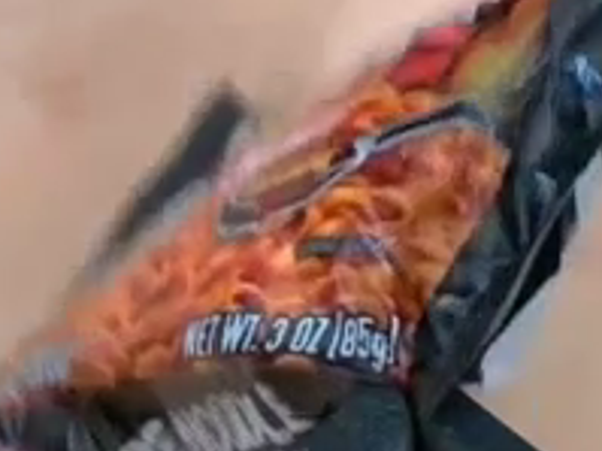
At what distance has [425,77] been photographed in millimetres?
136

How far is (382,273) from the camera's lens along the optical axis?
0.385 ft

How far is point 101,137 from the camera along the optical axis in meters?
0.251

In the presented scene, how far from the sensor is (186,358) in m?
0.128

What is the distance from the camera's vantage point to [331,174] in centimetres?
13.4

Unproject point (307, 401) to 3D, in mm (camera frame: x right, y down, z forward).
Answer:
(1, 21, 116)

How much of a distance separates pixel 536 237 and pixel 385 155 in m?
0.026

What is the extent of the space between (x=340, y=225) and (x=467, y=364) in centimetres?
2.8

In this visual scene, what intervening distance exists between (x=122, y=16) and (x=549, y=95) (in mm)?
175

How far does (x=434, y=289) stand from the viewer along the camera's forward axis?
11.2 centimetres

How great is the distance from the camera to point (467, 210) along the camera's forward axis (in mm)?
118

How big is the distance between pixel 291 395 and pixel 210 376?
0.012 meters

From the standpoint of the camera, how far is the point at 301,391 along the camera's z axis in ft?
0.381

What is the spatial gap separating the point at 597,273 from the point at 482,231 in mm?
159

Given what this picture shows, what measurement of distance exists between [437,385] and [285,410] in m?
0.025

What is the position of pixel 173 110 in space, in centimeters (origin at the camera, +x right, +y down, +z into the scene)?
(-3.3, -3.0, 25.9)

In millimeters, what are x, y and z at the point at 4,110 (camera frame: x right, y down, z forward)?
(-74, -29, 249)

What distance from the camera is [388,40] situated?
11.15 inches
